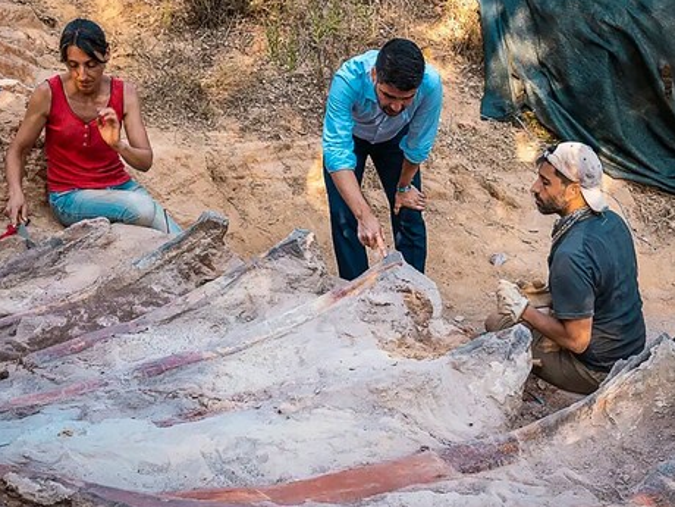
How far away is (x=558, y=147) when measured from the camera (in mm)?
2980

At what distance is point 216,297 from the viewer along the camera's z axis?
283 cm

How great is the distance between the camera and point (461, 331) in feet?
9.18

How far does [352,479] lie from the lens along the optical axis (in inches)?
75.5

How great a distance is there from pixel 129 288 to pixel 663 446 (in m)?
1.68

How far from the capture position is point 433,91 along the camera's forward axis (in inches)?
140

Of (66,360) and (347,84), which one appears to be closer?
(66,360)

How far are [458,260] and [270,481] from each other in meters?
3.24

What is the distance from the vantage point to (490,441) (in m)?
2.09

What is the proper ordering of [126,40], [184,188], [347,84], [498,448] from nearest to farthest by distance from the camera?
[498,448]
[347,84]
[184,188]
[126,40]

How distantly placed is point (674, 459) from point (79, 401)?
1.40m

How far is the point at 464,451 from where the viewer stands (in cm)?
204

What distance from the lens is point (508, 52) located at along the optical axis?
6089 millimetres

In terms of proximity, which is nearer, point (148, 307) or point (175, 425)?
point (175, 425)

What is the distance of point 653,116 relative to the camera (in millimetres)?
5756

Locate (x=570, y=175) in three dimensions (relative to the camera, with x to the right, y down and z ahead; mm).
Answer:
(776, -260, 2942)

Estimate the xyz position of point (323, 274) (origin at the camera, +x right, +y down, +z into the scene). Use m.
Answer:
(-0.05, 0.07, 3.06)

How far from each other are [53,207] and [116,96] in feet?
1.76

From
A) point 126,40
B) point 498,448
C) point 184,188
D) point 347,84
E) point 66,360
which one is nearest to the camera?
point 498,448

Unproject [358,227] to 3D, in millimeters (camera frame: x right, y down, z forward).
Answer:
(83, -103, 3445)

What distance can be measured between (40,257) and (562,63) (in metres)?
3.97

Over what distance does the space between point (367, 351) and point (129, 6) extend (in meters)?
4.54

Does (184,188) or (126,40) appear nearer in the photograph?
(184,188)
